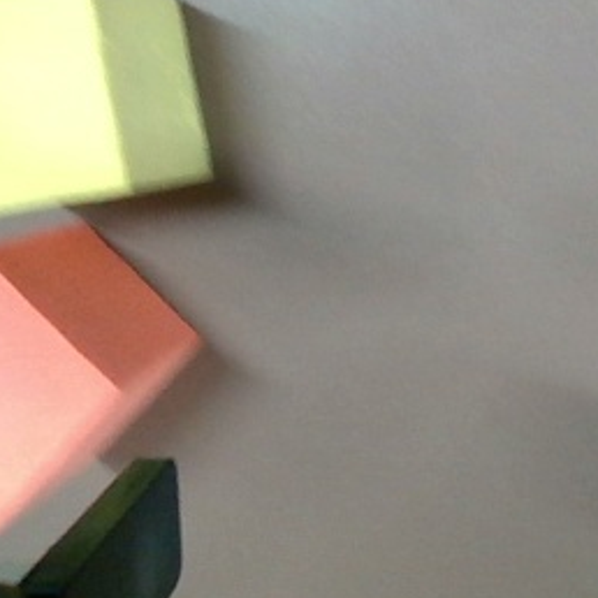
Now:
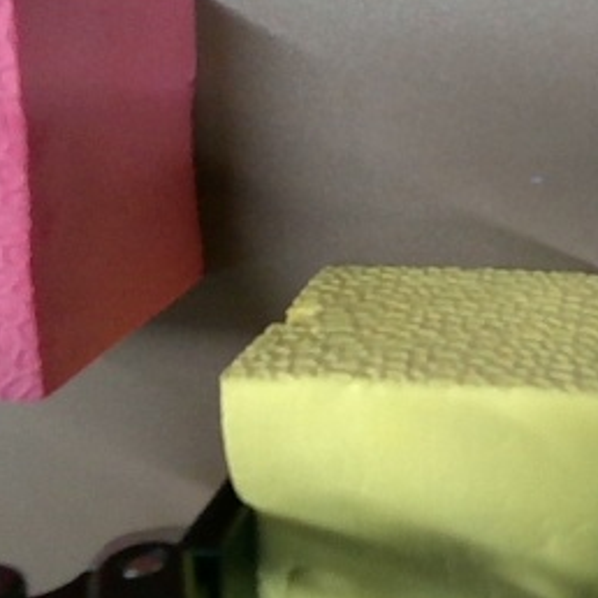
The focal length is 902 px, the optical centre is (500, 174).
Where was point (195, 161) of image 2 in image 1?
out of view
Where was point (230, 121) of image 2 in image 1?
out of view
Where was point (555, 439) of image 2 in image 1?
[85, 2]
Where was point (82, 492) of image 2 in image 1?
out of view
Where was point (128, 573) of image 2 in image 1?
on the gripper
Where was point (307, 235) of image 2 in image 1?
out of view
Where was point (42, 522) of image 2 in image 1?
out of view
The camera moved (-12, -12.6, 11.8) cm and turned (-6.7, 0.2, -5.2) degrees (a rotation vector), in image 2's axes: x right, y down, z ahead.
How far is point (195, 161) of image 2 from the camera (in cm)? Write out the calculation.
Same point in image 1: out of view, so can't triangulate
Depth ~ 18.2 cm
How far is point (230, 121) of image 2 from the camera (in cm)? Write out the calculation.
Same point in image 1: out of view, so can't triangulate
Depth ~ 18.0 cm
